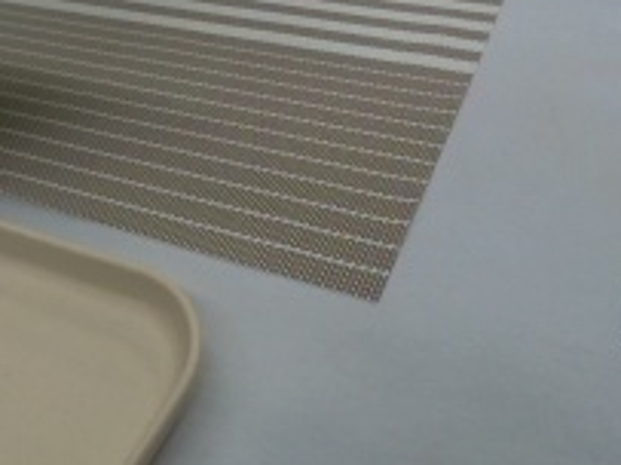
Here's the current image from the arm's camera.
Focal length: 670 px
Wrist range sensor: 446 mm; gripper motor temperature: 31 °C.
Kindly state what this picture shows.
The picture shows part of a beige tray and a striped, woven placemat on a pale bluish-grey surface.
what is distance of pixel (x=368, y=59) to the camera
I'd say 32.9 cm.
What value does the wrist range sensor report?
446 mm.
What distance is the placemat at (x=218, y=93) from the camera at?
The depth is 30.7 cm.
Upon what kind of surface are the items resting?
A plain, light bluish-grey surface.
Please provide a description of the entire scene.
A woven brownish-grey placemat with pale stripes extends across the upper left of the view, resting on a plain, light bluish-grey surface. The rounded corner of a beige tray is visible at the lower left. The right side of the surface is empty.
